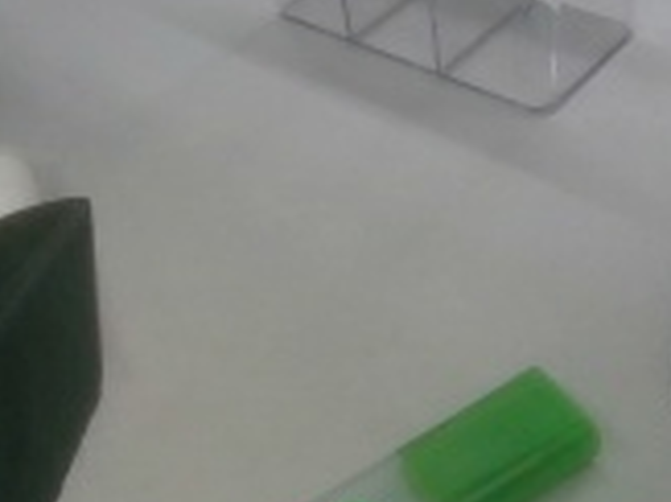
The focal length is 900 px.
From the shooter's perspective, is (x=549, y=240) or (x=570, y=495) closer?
(x=570, y=495)

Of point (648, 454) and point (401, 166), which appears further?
point (401, 166)

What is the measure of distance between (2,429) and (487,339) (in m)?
0.176

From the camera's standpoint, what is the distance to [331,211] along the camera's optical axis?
0.275 m

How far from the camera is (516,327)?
0.235 m

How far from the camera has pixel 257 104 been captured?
31.8 centimetres

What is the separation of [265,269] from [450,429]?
83 millimetres

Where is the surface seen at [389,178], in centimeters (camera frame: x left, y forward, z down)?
(-1.7, 28.1, -2.3)

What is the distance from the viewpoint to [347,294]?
0.251 m

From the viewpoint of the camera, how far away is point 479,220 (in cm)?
26.3

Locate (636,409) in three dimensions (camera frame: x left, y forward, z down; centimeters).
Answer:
(-7.0, 21.4, 3.7)

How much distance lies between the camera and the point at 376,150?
291 mm

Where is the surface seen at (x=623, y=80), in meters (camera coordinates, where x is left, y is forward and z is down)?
(-0.095, 0.297, -0.057)

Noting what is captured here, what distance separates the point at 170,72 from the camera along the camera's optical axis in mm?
340

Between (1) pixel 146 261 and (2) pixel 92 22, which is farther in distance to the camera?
(2) pixel 92 22

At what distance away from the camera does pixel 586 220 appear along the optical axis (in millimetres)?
256

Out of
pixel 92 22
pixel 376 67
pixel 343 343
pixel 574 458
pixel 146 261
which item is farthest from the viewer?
pixel 92 22

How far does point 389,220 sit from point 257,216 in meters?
0.041

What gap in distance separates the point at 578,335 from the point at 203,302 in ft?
0.338

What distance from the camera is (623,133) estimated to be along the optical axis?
0.279m

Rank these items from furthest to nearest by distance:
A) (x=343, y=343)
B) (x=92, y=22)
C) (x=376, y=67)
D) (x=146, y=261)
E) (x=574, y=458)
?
(x=92, y=22) → (x=376, y=67) → (x=146, y=261) → (x=343, y=343) → (x=574, y=458)

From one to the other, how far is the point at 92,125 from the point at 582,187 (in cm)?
17.4

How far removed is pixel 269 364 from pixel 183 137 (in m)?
0.106
